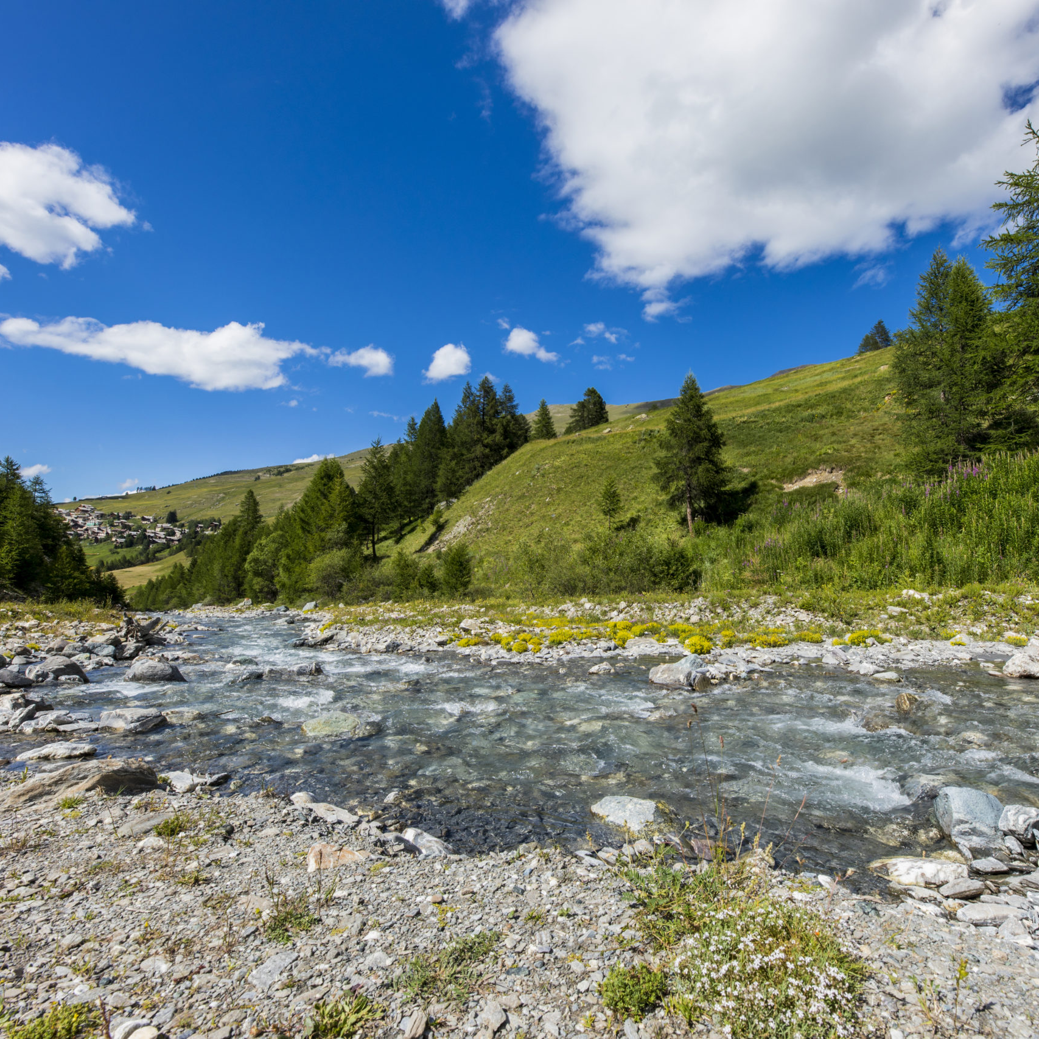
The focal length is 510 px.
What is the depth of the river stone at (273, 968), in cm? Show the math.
Edge pixels: (256, 987), (293, 950)
True span ≈ 28.7 cm
Span in pixels = √((293 - 256)² + (987 - 950)²) = 52 px
Distance = focal length · true span / span in pixels = 510 · 28.7 / 52 = 281.5 cm
